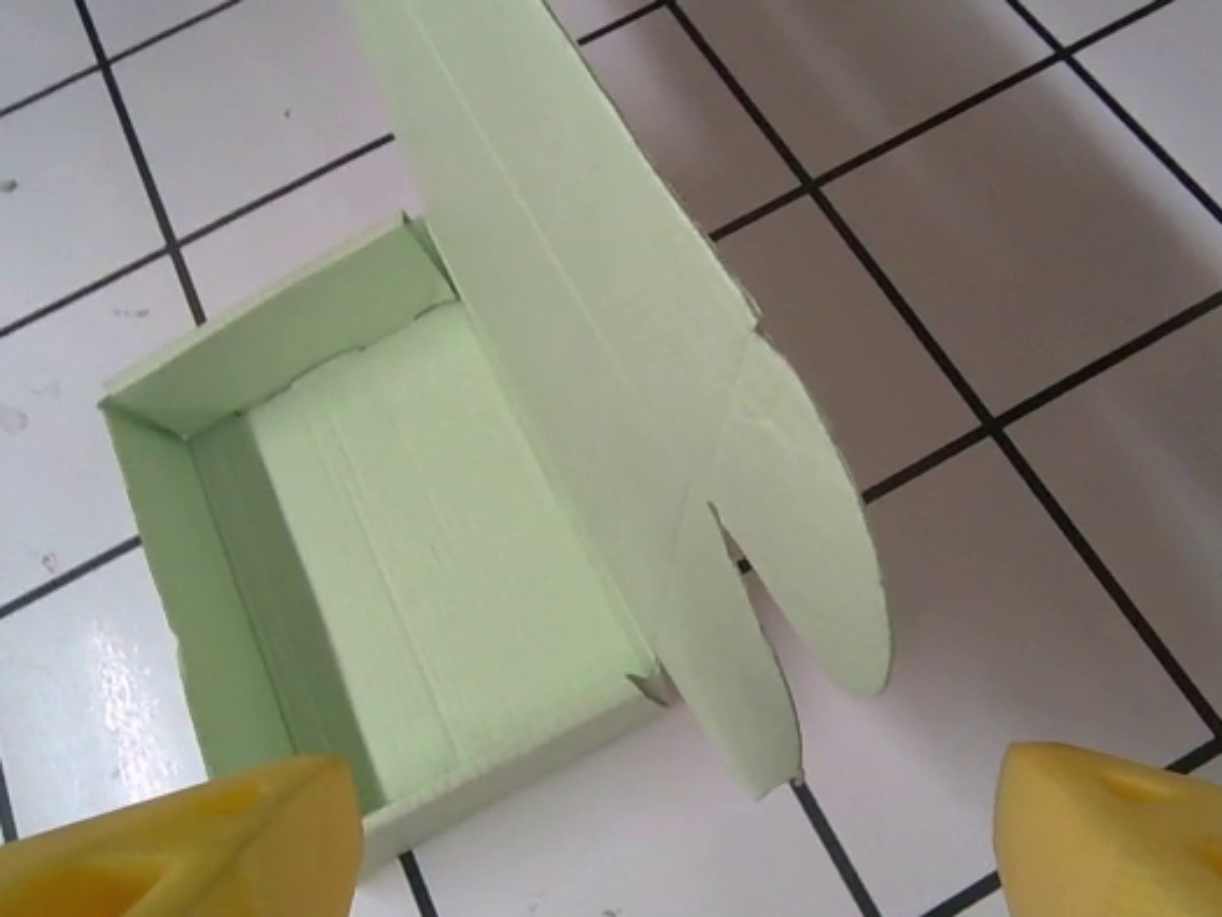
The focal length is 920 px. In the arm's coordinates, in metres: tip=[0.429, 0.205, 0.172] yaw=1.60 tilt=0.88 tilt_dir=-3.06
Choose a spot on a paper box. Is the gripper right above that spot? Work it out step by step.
Paper box: at (437, 481)
Going straight down, the gripper lands at: (709, 834)
Offset right in the image ~ -0.079 m
Offset up in the image ~ 0.101 m
Image right, in the arm's axes = (cos(yaw), sin(yaw)) = (cos(1.60), sin(1.60)) = (-0.029, 1.000)
Image up, in the arm's axes = (-sin(yaw), cos(yaw)) = (-1.000, -0.029)
Move = offset right * image right + offset up * image up = -0.079 * (-0.029, 1.000) + 0.101 * (-1.000, -0.029) = (-0.099, -0.082) m
Goal = tip + move = (0.429, 0.205) + (-0.099, -0.082) = (0.330, 0.123) m
Distance to move = sqrt((-0.099)**2 + (-0.082)**2) = 0.129 m
Lined up (within 0.02 m)? 0.129 >= 0.02, so no
